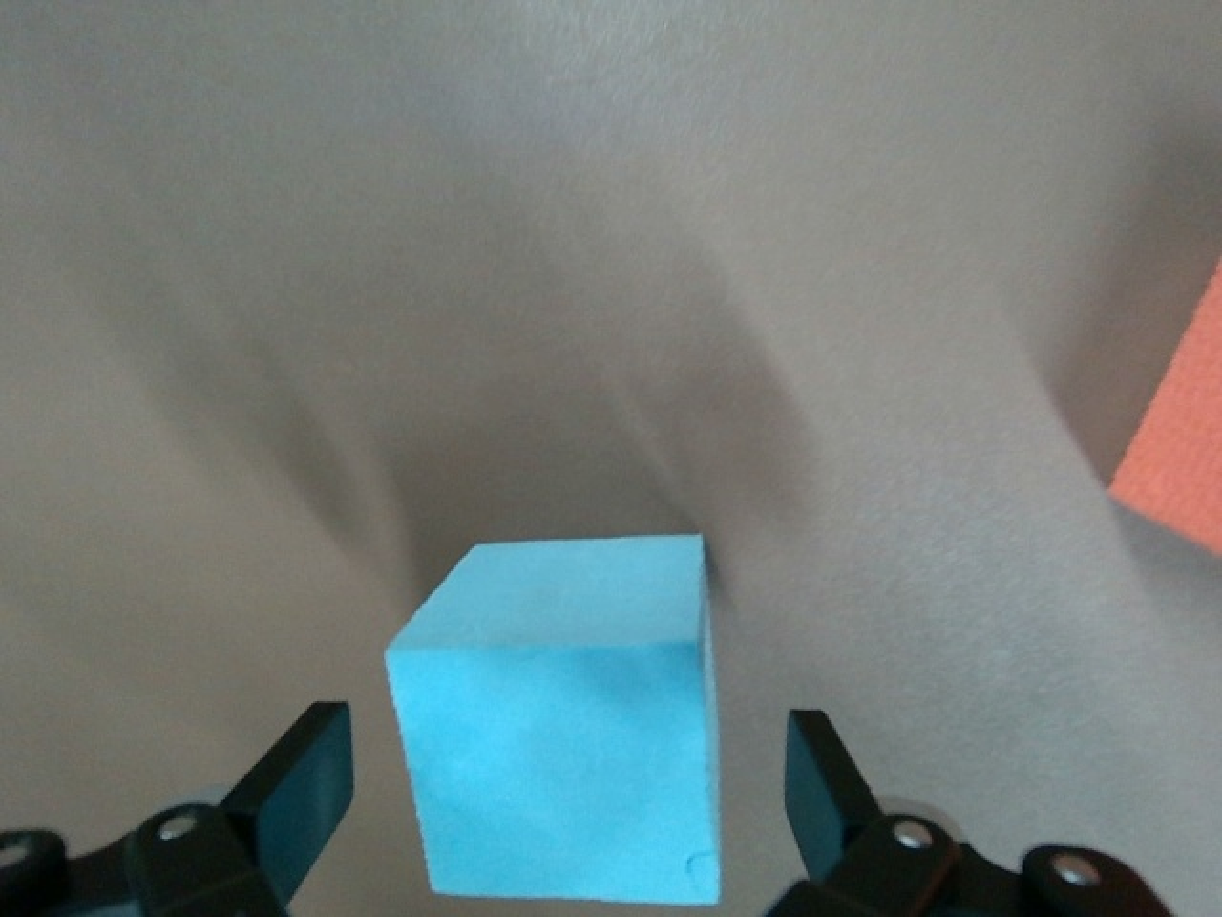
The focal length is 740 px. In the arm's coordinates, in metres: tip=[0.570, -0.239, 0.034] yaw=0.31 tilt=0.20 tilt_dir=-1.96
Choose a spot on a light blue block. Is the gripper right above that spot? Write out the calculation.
Light blue block: pixel (564, 757)
Spot straight below the gripper: (570, 746)
Gap right in the picture ≈ 0.002 m
Gap up in the picture ≈ 0.011 m
Picture right, in the arm's axes = (cos(yaw), sin(yaw)) = (cos(0.31), sin(0.31)) = (0.952, 0.305)
Picture up, in the arm's axes = (-sin(yaw), cos(yaw)) = (-0.305, 0.952)
Move = gap right × picture right + gap up × picture up = 0.002 × (0.952, 0.305) + 0.011 × (-0.305, 0.952) = (-0.001, 0.011) m
Goal = tip + move = (0.570, -0.239) + (-0.001, 0.011) = (0.569, -0.228) m
Length of the move = √((-0.001)² + 0.011²) = 0.011 m
Lined up (within 0.02 m)? 0.011 < 0.02, so yes
